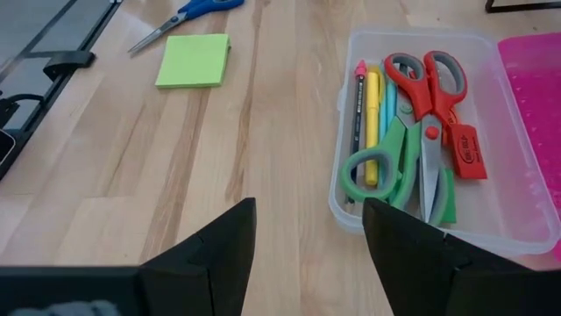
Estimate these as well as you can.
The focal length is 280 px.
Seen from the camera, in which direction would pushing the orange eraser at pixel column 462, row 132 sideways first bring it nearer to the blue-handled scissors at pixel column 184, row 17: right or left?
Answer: left
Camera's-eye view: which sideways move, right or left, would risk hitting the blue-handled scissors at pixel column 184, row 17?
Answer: left
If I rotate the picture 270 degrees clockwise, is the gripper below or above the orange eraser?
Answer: below
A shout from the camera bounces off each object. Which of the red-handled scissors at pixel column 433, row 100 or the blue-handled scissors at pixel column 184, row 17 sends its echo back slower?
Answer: the blue-handled scissors
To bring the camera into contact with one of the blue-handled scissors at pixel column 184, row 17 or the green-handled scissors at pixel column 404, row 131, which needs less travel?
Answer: the green-handled scissors
